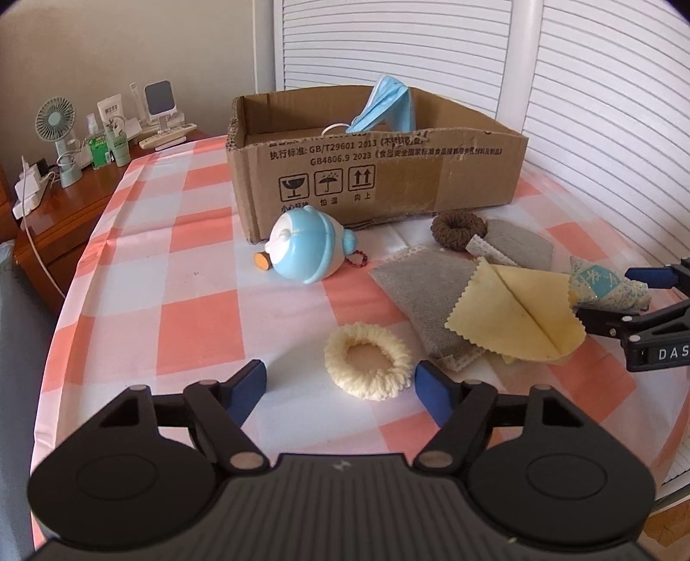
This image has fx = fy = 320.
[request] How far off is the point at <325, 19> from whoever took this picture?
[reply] 0.612 meters
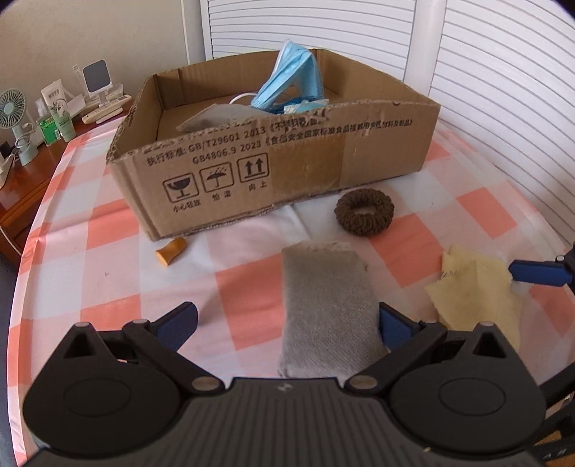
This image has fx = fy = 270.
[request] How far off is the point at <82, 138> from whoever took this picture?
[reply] 0.317 meters
